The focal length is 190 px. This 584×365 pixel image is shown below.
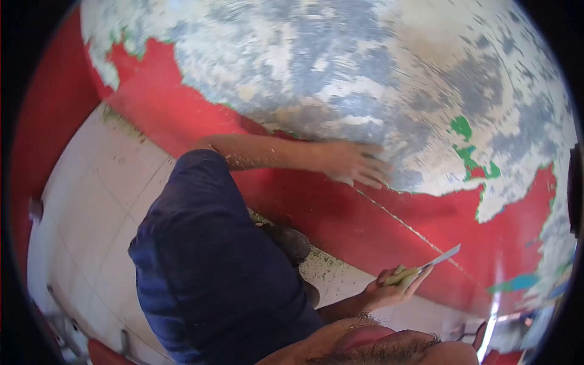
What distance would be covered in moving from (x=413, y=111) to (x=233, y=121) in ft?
1.387

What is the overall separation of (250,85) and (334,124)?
0.614ft

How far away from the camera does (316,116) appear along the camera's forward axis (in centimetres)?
33.3

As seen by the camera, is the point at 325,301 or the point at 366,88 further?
the point at 325,301

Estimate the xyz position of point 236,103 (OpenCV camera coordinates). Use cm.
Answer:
(-14.2, -20.4, 39.1)

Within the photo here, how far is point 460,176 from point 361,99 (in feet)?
0.815

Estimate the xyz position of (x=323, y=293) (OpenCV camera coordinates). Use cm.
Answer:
(14.6, 56.4, 90.9)

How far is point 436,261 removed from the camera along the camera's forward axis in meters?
0.275

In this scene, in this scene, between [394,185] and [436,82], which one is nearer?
[436,82]

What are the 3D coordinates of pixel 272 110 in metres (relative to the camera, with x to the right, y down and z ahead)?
(-0.052, -0.169, 0.368)

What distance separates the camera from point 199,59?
11.98 inches

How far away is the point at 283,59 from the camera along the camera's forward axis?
0.845 ft

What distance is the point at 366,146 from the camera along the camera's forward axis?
1.093 ft

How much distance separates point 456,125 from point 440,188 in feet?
0.518

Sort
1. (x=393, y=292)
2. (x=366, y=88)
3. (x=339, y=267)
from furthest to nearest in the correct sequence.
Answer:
(x=339, y=267) → (x=393, y=292) → (x=366, y=88)

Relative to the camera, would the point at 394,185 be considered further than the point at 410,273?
Yes

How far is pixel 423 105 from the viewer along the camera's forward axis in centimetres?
21.6

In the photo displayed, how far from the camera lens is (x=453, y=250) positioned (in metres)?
0.259

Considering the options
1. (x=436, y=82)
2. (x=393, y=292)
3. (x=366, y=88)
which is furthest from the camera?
(x=393, y=292)

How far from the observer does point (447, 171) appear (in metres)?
0.275

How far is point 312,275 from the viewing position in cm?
93.1

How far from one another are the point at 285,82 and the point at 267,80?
3.9cm

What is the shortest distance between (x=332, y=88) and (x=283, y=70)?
0.092 metres
